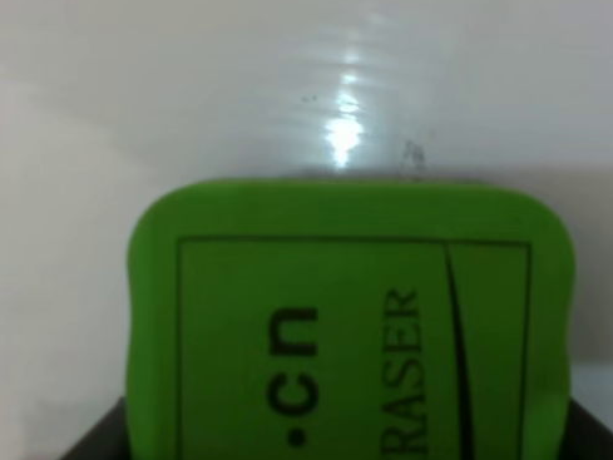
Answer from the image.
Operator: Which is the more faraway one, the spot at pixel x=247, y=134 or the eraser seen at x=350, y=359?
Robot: the spot at pixel x=247, y=134
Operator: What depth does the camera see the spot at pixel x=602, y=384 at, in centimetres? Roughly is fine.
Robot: approx. 13 centimetres
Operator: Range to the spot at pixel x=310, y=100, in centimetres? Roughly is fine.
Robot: approx. 12 centimetres
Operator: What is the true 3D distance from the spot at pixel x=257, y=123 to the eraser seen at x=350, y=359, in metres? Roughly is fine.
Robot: approx. 0.04 metres
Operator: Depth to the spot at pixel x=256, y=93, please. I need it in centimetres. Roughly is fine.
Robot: approx. 12 centimetres
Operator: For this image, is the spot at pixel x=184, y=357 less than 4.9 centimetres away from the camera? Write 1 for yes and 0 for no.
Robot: 0
